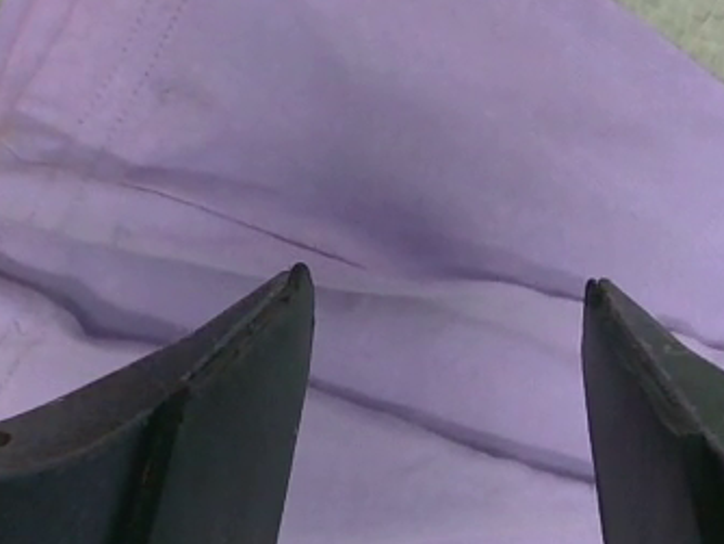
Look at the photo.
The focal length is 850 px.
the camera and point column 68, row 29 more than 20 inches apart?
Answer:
no
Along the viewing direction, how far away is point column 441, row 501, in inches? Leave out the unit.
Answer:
10.9
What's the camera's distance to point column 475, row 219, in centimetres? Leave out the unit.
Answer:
24.3
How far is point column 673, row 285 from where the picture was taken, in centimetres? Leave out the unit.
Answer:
27.2
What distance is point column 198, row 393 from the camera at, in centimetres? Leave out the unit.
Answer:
9.6
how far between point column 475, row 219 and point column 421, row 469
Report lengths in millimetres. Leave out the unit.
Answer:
81
